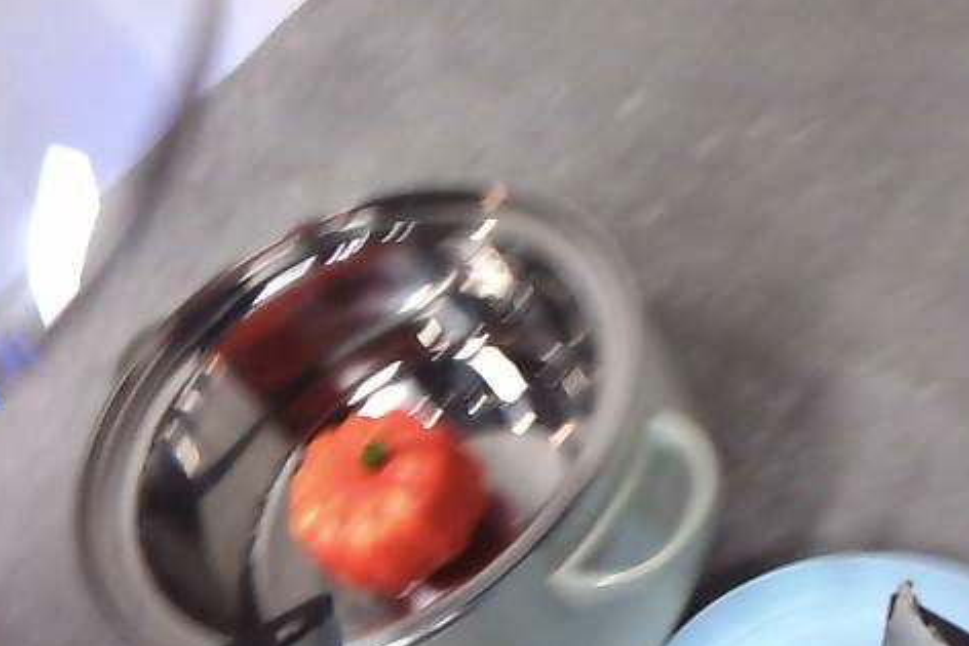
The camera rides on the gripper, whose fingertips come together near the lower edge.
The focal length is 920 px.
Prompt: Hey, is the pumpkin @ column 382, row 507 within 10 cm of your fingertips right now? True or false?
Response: False.

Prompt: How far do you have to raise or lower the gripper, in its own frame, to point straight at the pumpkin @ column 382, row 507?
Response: 8.3 cm down.

